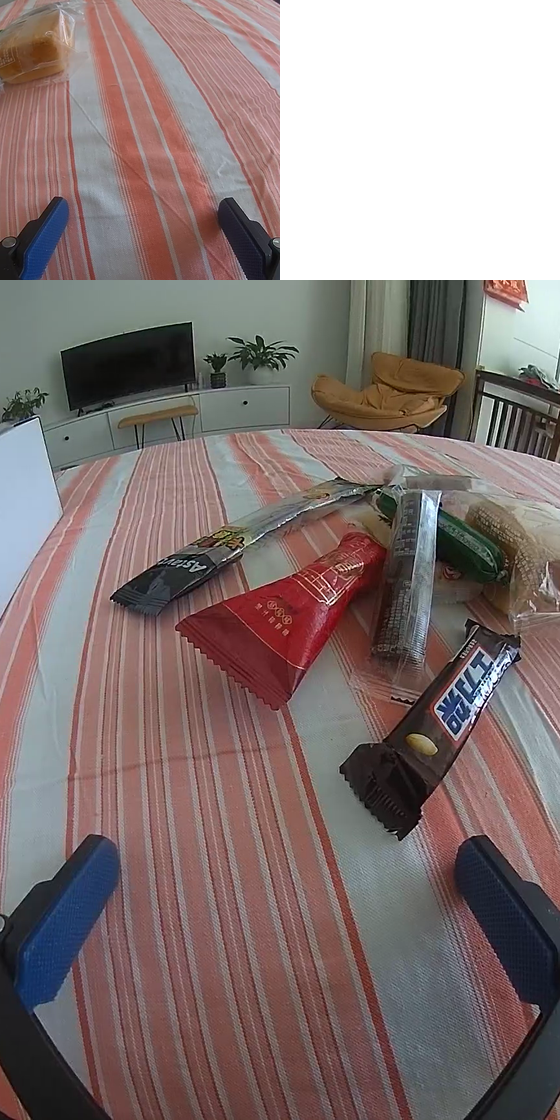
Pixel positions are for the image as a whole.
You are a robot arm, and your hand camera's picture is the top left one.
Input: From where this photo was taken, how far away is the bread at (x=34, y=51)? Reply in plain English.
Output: Looking through the camera, the bread at (x=34, y=51) is about 5.6 inches away.
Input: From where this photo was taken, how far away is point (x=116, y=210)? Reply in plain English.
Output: Looking through the camera, point (x=116, y=210) is about 4.5 inches away.
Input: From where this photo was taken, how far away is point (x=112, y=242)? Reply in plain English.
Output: Looking through the camera, point (x=112, y=242) is about 4.1 inches away.
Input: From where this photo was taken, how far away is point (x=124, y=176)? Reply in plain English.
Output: Looking through the camera, point (x=124, y=176) is about 5.0 inches away.
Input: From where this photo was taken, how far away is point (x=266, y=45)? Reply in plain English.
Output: Looking through the camera, point (x=266, y=45) is about 8.5 inches away.
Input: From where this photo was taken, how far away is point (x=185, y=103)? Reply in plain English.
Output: Looking through the camera, point (x=185, y=103) is about 6.2 inches away.
